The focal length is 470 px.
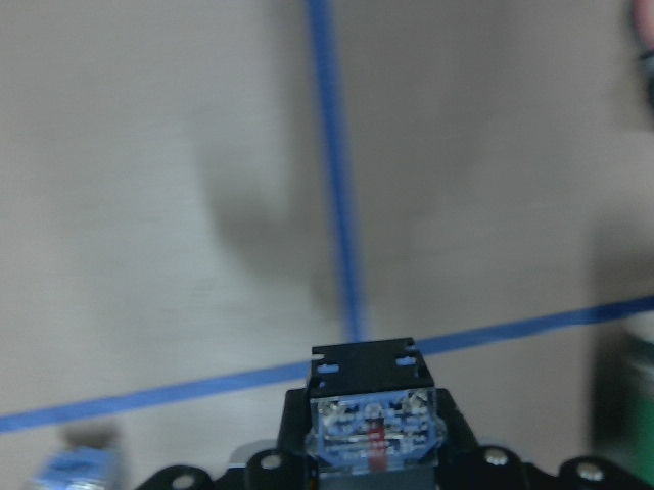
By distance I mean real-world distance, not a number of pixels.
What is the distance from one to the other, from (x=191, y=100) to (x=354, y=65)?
0.07 m

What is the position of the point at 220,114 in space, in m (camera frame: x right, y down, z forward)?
(-0.047, -0.057, 0.204)

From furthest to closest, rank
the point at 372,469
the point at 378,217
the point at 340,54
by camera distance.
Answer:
1. the point at 378,217
2. the point at 340,54
3. the point at 372,469

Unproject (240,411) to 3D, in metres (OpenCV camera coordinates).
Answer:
(-0.046, 0.085, 0.243)

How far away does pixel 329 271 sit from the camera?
0.746ft

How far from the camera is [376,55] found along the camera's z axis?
0.20 metres

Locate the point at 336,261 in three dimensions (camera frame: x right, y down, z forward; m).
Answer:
(0.003, 0.007, 0.226)

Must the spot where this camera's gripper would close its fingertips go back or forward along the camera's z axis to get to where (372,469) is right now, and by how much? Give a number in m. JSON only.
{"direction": "back", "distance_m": 0.047}

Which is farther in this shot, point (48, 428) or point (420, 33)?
point (48, 428)

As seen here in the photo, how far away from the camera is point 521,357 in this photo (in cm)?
24.8

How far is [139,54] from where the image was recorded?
0.20 metres

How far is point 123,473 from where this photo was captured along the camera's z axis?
242 mm

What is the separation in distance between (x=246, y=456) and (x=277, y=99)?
17.7 cm

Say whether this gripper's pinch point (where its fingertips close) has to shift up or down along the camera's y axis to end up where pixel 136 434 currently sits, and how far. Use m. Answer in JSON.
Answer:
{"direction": "down", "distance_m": 0.038}

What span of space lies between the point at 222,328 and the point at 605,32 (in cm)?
22.1

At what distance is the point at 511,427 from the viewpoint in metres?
0.26

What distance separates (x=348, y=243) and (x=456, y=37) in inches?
4.01

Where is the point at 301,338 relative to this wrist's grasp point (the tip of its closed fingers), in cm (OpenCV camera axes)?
(-2.6, -1.2, 7.5)

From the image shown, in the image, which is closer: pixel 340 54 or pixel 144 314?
pixel 340 54

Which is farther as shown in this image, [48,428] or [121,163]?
[48,428]

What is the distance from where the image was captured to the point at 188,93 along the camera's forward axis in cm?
20.1

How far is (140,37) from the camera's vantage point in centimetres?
19.3

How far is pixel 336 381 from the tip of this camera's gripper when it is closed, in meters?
0.04

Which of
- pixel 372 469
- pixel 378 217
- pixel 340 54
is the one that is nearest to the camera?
pixel 372 469

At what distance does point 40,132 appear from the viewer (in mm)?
200

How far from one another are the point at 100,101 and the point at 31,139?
3.4cm

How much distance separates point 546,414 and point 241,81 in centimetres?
23.2
